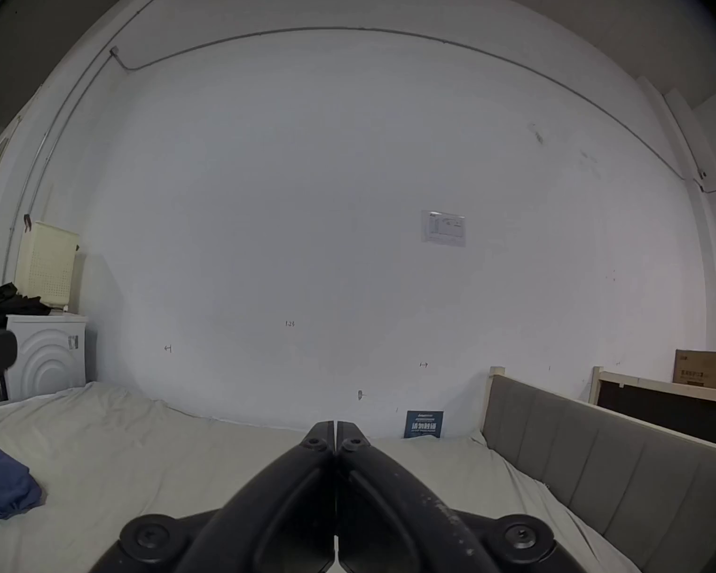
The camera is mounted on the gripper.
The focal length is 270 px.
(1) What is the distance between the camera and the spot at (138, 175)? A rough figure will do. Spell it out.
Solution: One hundred twenty-three centimetres
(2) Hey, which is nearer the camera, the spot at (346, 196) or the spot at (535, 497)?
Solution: The spot at (535, 497)
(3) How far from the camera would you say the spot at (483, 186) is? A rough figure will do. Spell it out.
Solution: One hundred twenty-eight centimetres
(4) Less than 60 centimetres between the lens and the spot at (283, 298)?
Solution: No
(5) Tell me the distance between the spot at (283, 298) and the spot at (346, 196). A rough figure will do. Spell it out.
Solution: Fifty-six centimetres
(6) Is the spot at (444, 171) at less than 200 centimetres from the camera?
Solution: Yes
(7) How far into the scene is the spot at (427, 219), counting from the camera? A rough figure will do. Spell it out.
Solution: One hundred twenty-four centimetres
